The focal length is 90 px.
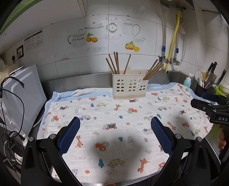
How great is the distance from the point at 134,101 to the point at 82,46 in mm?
420

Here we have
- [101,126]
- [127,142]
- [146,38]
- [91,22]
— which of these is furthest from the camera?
[146,38]

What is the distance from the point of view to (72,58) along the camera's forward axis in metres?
0.441

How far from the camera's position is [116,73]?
445 millimetres

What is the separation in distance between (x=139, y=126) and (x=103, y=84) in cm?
32.9

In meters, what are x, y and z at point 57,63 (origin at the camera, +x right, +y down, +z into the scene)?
(-0.351, -0.175, 0.427)

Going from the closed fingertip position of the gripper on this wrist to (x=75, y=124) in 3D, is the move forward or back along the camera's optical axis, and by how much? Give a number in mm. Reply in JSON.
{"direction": "back", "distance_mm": 36}

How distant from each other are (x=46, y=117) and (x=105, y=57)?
0.462m

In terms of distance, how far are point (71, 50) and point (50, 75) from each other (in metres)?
0.215

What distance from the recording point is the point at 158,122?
9.3 cm

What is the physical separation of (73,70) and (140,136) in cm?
49.2

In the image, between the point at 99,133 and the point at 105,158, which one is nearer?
the point at 105,158

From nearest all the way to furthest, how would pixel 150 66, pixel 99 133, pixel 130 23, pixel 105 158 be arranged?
pixel 105 158, pixel 99 133, pixel 130 23, pixel 150 66

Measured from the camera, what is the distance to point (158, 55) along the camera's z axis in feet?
1.791

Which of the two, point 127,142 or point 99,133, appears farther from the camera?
point 99,133

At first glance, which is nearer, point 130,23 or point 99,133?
point 99,133

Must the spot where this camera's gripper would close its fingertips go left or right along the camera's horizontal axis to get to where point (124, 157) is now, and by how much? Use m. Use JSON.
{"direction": "right", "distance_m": 0.028}

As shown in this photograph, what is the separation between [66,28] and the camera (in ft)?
1.110

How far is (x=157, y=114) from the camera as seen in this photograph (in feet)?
1.218

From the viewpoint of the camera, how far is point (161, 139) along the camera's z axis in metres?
0.077

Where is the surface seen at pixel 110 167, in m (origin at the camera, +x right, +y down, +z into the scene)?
(-0.014, 0.216, 0.186)

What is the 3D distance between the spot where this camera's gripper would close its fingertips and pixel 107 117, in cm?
24.6

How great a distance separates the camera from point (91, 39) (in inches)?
16.31

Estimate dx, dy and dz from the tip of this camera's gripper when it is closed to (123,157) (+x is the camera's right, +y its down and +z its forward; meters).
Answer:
(0.024, 0.164, 0.085)

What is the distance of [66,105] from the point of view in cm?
42.3

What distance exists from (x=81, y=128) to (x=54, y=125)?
0.139m

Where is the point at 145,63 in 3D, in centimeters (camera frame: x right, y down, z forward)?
(20.9, -20.0, 56.2)
